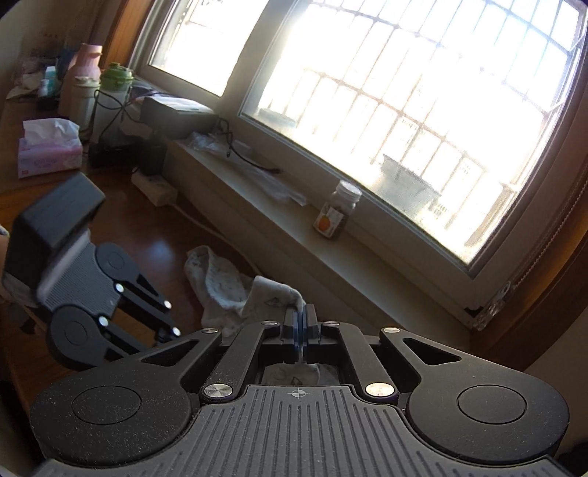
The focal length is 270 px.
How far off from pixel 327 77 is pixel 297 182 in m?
0.219

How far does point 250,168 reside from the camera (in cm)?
47.5

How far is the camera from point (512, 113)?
294mm

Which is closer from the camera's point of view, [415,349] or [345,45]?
[415,349]

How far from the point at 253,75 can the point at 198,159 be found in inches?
9.16

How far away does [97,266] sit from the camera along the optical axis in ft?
0.668

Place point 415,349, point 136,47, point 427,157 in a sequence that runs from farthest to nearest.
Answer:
point 136,47 > point 427,157 > point 415,349

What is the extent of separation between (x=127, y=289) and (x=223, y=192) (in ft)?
0.818

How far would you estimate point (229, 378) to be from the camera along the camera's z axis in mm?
63

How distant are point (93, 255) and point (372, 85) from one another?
1.620 ft

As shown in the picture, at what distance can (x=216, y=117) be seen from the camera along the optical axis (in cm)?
53.8

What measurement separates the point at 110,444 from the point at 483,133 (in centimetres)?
49.4

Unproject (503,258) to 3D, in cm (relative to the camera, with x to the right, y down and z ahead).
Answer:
(31.1, 1.7, 33.5)

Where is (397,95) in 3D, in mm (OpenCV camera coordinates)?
(172, -265, 407)

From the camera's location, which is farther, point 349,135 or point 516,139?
point 349,135

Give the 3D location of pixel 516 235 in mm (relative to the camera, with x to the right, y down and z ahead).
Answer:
(327, -18, 319)

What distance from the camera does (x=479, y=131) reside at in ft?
1.105

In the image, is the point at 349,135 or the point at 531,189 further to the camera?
the point at 349,135

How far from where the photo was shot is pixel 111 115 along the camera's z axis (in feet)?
1.666

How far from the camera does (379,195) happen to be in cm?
45.9

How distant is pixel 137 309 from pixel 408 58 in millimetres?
549

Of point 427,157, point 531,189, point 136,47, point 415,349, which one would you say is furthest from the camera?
point 136,47

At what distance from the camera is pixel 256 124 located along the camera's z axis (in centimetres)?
53.1
